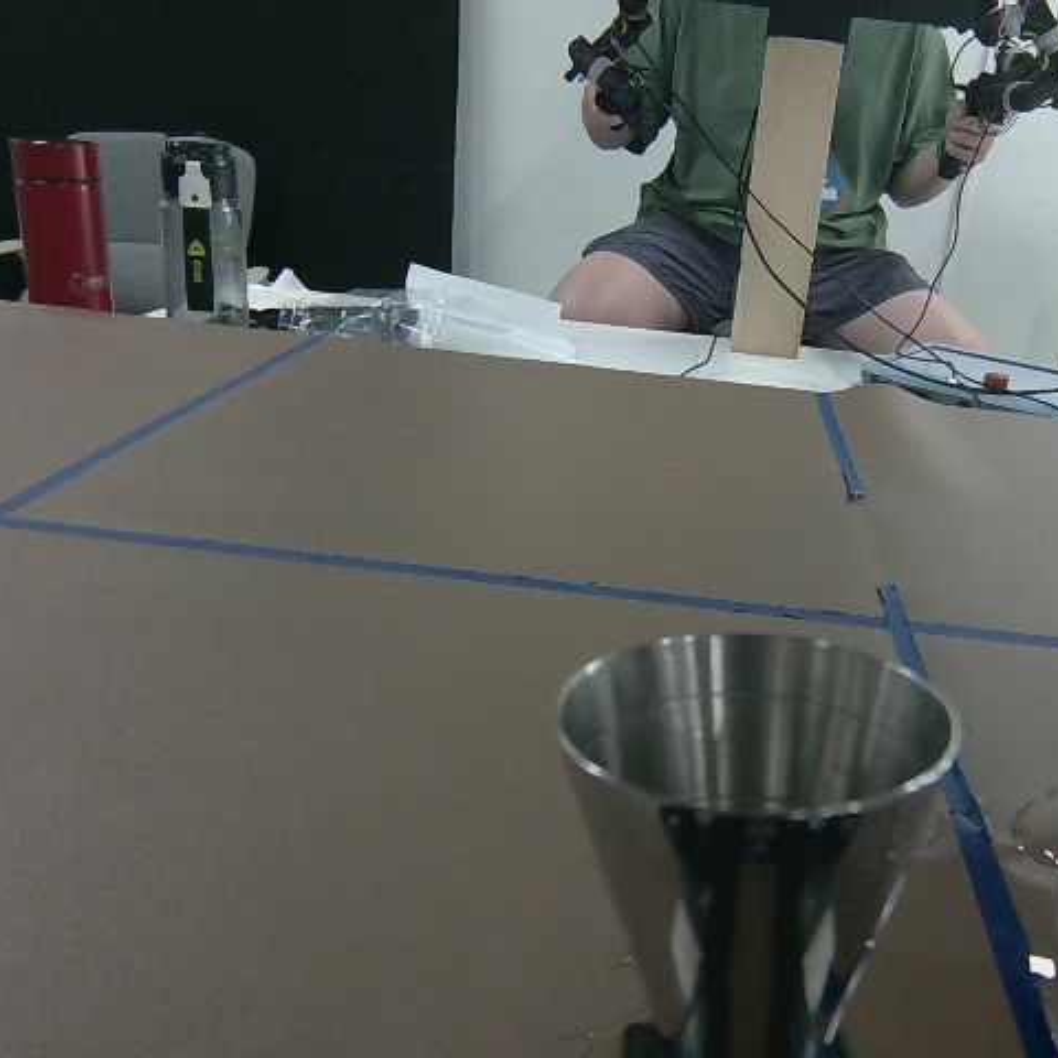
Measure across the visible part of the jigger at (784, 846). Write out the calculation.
Physical span ≈ 5.3 cm
Endpoints: (596, 846), (920, 846)
Span in the image = 920 − 596 = 324 px
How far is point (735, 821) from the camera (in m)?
0.154
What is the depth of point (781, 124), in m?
1.293
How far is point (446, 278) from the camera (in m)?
1.194
